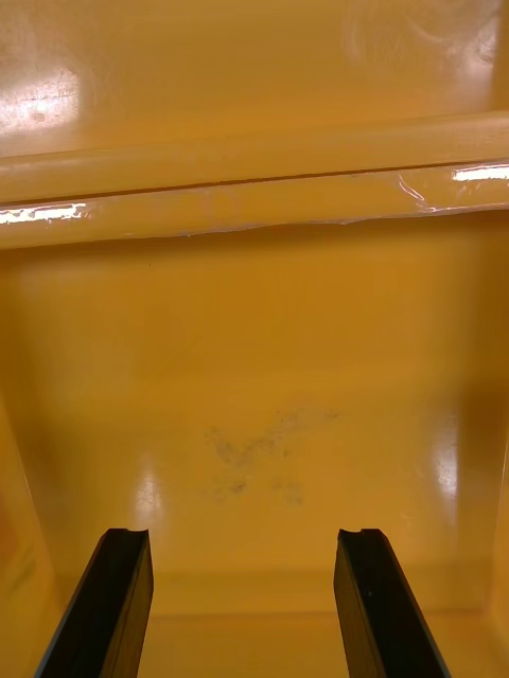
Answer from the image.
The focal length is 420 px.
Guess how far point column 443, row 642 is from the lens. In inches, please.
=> 10.9
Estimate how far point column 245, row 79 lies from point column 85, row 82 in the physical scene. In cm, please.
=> 7.6
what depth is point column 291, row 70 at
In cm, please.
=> 19.1
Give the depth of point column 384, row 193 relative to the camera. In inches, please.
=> 5.8
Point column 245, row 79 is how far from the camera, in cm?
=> 19.3
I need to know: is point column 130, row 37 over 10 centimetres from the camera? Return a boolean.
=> true
